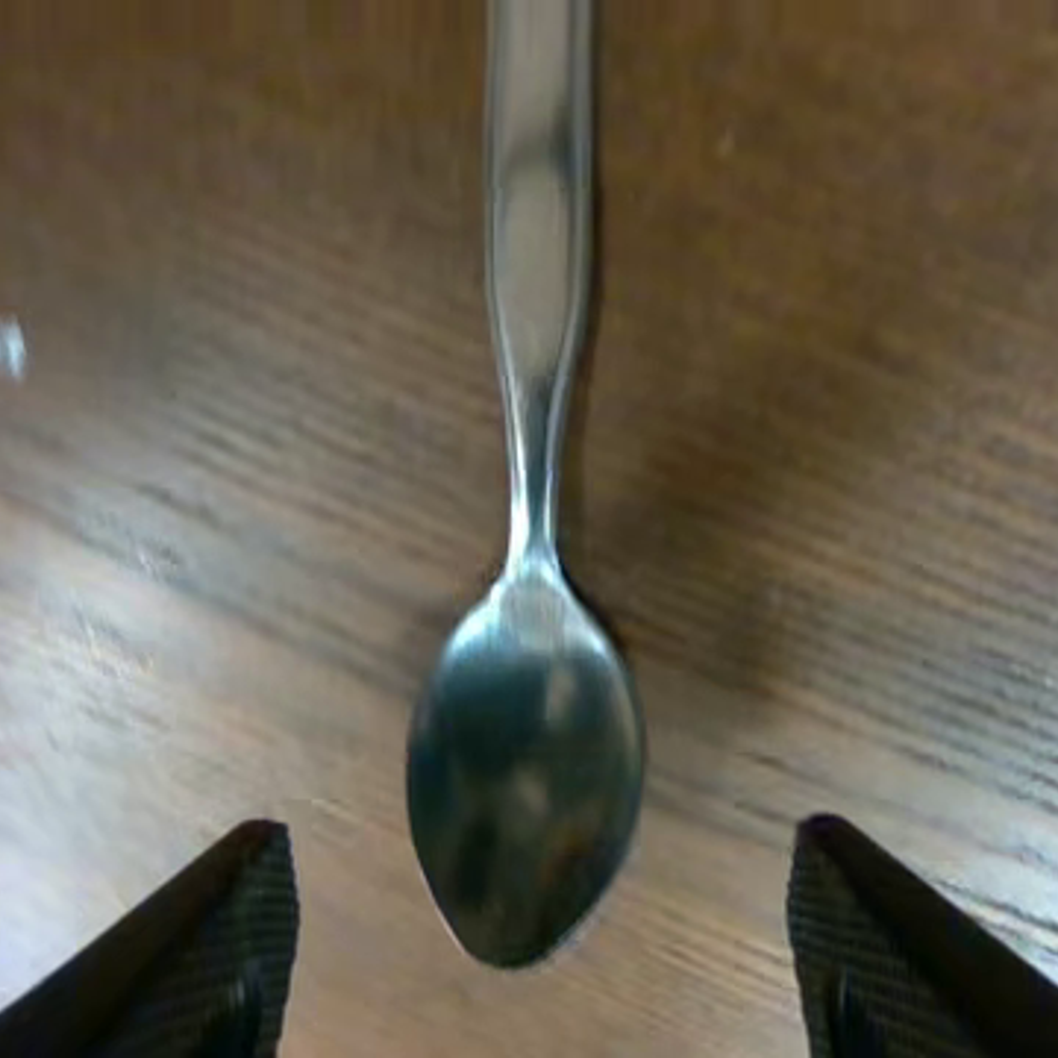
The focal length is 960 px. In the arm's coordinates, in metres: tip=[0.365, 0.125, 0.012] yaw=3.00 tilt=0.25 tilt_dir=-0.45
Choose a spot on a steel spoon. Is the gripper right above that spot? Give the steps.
Steel spoon: at (530, 747)
Spot straight below the gripper: (566, 798)
Error right in the picture ≈ -0.004 m
Error up in the picture ≈ 0.006 m
Picture right, in the arm's axes = (cos(yaw), sin(yaw)) = (cos(3.00), sin(3.00)) = (-0.990, 0.141)
Picture up, in the arm's axes = (-sin(yaw), cos(yaw)) = (-0.141, -0.990)
Move = error right * picture right + error up * picture up = -0.004 * (-0.990, 0.141) + 0.006 * (-0.141, -0.990) = (0.003, -0.007) m
Target = tip + move = (0.365, 0.125) + (0.003, -0.007) = (0.368, 0.118) m
Distance to move = sqrt(0.003^2 + (-0.007)^2) = 0.008 m
Lined up (within 0.02 m)? 0.008 < 0.02, so yes
